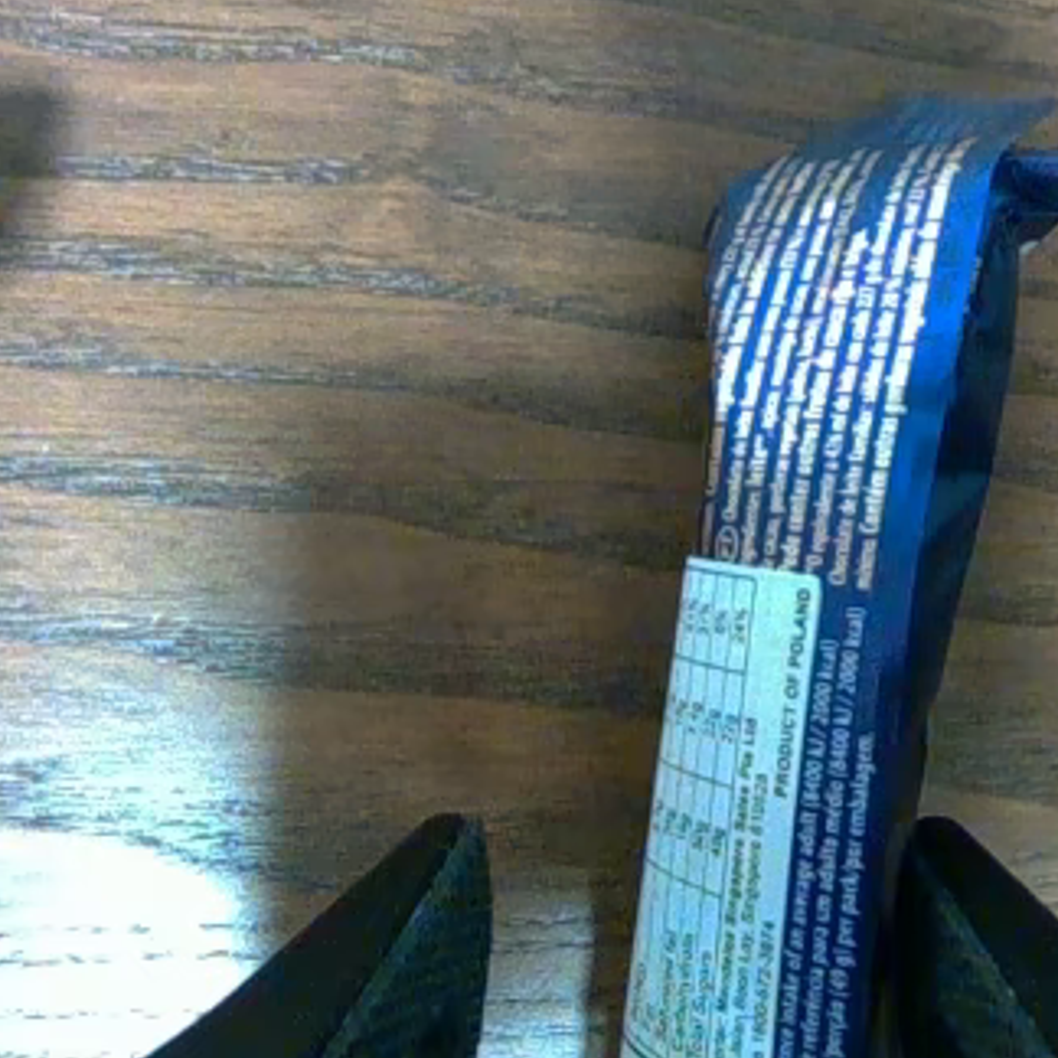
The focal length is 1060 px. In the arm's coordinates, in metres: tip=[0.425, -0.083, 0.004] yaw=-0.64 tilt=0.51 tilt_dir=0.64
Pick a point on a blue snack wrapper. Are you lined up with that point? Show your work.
Blue snack wrapper: pixel (876, 233)
Going straight down, the gripper lands at: (672, 872)
Offset right in the image ≈ 0.012 m
Offset up in the image ≈ 0.053 m
Image right, in the arm's axes = (cos(yaw), sin(yaw)) = (cos(-0.64), sin(-0.64)) = (0.802, -0.597)
Image up, in the arm's axes = (-sin(yaw), cos(yaw)) = (0.597, 0.802)
Move = offset right · image right + offset up · image up = 0.012 · (0.802, -0.597) + 0.053 · (0.597, 0.802) = (0.041, 0.035) m
New position = tip + move = (0.425, -0.083) + (0.041, 0.035) = (0.466, -0.048) m
Length of the move = √(0.041² + 0.035²) = 0.054 m
Lined up (within 0.02 m)? 0.054 ≥ 0.02, so no
